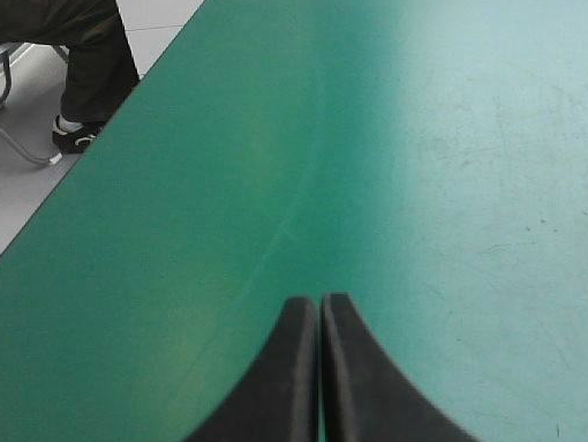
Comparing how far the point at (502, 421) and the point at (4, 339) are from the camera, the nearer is the point at (502, 421).
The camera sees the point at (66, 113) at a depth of 154.1 cm.
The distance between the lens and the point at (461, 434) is 7.0 cm.
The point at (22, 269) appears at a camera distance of 39.6 cm.
